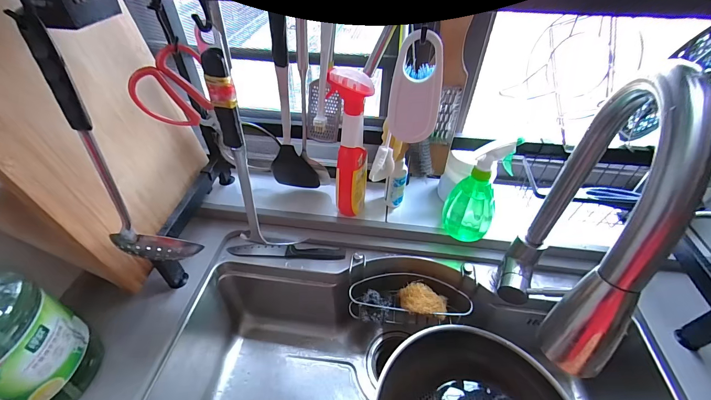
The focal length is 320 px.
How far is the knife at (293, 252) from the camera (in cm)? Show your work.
Edge pixels: (227, 248), (345, 254)
True span across the line of sight: about 23.1 cm
Span in the image = sqrt((345 - 227)^2 + (254 - 248)^2) = 118 px
Depth = focal length * true span / span in the image = 320 * 23.1 / 118 = 62.6 cm
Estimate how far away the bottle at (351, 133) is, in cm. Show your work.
Edge pixels: (346, 67), (356, 216)
True span across the line of sight: about 25.9 cm
Span in the image = sqrt((356 - 346)^2 + (216 - 67)^2) = 149 px
Depth = focal length * true span / span in the image = 320 * 25.9 / 149 = 55.6 cm
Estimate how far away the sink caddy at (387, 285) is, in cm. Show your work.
Edge pixels: (348, 294), (473, 302)
True span across the line of sight: about 24.6 cm
Span in the image = sqrt((473 - 348)^2 + (302 - 294)^2) = 125 px
Depth = focal length * true span / span in the image = 320 * 24.6 / 125 = 63.0 cm
